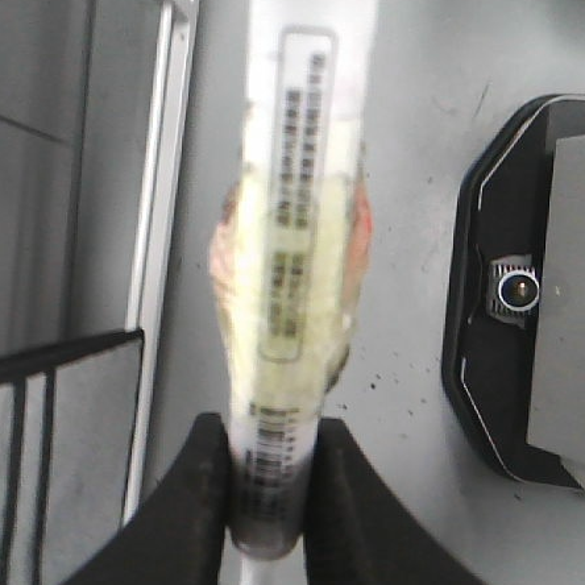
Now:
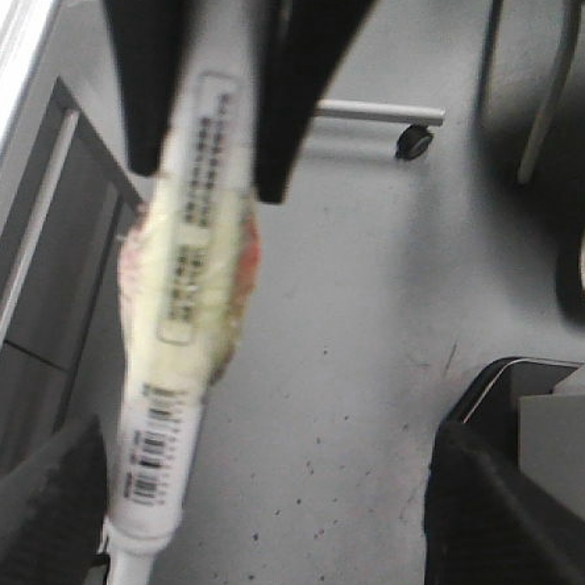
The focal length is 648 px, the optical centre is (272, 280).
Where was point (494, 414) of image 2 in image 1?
[527, 160]
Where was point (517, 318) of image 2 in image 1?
[558, 49]
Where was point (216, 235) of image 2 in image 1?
moved
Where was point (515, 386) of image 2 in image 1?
[553, 128]
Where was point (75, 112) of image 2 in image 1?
out of view
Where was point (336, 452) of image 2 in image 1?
hidden
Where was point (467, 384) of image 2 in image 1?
[497, 129]
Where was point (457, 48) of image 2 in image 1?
out of view
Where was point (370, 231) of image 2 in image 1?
out of view
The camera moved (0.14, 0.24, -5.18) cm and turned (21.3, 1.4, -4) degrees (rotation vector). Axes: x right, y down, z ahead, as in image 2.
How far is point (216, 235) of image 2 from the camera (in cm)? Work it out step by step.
Match in image 1: it moved, so can't triangulate
Estimated depth ≈ 9.0 cm
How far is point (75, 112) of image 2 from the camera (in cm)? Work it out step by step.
Match in image 1: out of view, so can't triangulate
Estimated depth ≈ 43.2 cm
